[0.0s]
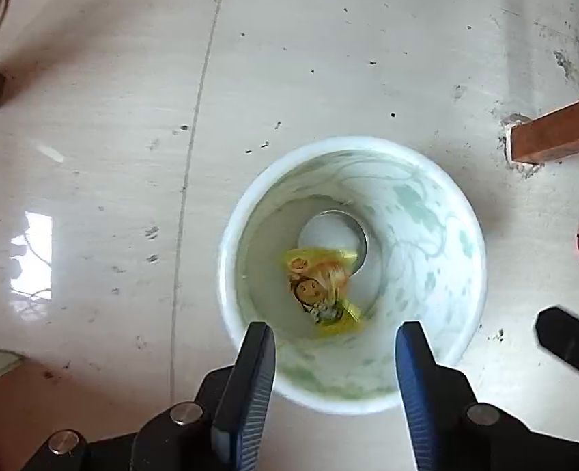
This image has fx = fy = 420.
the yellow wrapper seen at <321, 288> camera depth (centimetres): 41.3
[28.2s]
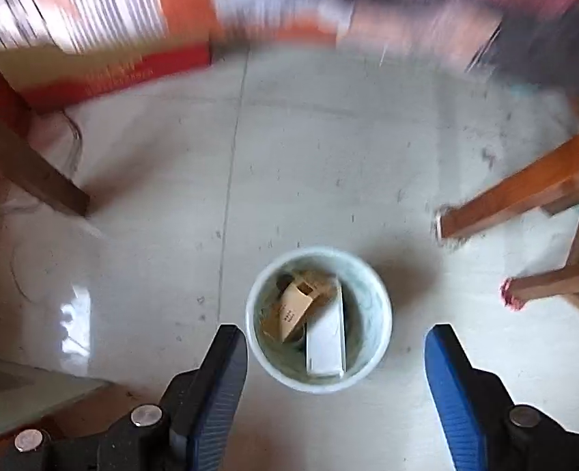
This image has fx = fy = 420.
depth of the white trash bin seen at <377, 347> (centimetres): 50.9
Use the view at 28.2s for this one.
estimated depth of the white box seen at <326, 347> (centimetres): 54.5
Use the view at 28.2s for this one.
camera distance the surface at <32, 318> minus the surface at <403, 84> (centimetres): -15.0
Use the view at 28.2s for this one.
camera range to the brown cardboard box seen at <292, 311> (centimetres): 55.0
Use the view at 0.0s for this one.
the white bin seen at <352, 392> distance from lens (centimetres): 26.6
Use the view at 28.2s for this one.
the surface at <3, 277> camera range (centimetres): 64.4
